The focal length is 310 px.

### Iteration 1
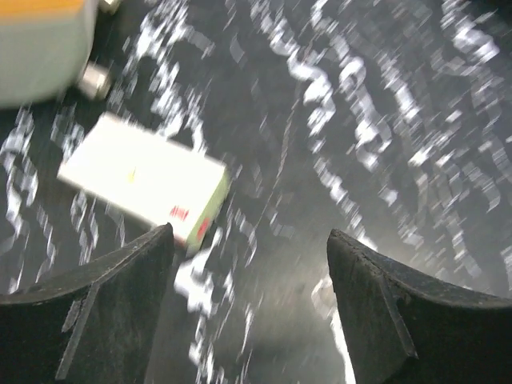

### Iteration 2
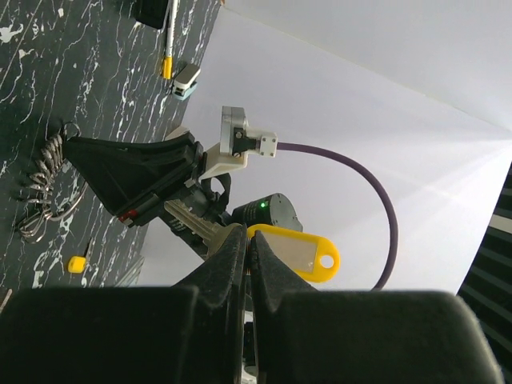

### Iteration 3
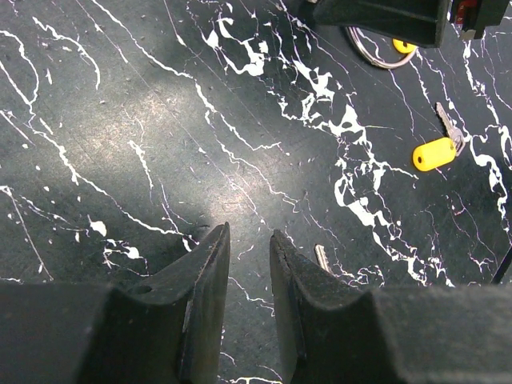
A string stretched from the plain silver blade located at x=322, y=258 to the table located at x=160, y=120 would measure 14 cm.
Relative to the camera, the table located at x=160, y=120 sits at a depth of 17 cm.
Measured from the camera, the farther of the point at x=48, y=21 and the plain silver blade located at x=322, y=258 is the plain silver blade located at x=322, y=258.
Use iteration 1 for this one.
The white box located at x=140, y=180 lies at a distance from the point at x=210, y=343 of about 12 cm.
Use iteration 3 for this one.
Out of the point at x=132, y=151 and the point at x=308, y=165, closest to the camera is the point at x=132, y=151.
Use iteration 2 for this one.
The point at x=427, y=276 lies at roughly 96 cm from the camera.
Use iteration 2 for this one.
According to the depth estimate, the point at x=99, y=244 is 51 cm from the camera.
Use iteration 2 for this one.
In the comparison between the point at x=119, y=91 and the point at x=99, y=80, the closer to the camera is the point at x=99, y=80.
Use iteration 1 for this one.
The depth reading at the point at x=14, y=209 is 26 cm.
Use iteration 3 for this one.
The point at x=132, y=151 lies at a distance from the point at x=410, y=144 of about 22 cm.
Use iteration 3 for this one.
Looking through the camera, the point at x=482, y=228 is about 31 cm away.
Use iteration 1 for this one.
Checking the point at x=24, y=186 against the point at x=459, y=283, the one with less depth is the point at x=459, y=283.
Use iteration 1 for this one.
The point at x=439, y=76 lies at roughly 29 cm from the camera.
